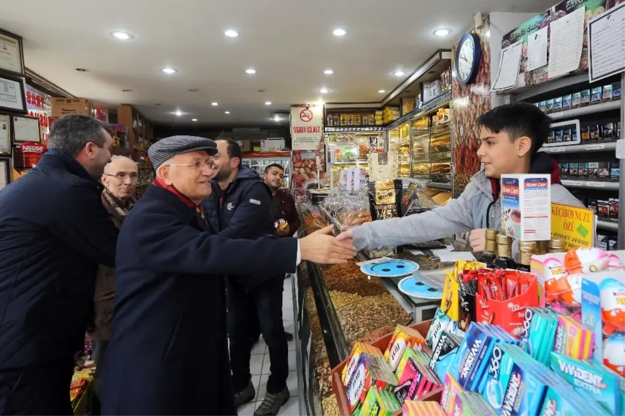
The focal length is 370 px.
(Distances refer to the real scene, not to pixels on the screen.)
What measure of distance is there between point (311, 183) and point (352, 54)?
2.57 meters

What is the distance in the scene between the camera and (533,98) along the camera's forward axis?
3.81 m

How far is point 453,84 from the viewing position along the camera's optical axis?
507 cm

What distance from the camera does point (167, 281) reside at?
139 cm

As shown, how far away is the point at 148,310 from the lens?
1382 millimetres

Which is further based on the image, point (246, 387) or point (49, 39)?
point (49, 39)

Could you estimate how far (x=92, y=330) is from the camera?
2.04 m

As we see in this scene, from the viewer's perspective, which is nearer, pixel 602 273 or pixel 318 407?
pixel 602 273

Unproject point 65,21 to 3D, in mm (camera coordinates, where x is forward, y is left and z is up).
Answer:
(4109, 2726, 2067)

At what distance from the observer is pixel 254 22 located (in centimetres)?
422

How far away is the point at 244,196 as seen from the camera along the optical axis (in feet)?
8.52

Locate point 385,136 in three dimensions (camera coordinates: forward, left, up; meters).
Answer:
(8.80, -1.72, 1.69)

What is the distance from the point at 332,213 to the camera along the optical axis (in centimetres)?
297

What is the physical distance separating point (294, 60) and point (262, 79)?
50.6 inches

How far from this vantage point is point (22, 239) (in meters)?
1.73

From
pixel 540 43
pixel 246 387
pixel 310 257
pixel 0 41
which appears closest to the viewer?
pixel 310 257

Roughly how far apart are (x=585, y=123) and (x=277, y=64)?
4.20 meters

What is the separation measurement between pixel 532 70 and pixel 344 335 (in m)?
3.24

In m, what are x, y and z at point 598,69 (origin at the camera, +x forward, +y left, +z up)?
(2.69, -2.07, 1.00)

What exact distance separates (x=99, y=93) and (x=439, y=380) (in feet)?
28.8

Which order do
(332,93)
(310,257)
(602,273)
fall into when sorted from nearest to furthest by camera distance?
(602,273) → (310,257) → (332,93)

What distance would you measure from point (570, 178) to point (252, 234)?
9.07 feet

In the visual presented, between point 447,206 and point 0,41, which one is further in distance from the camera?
point 0,41
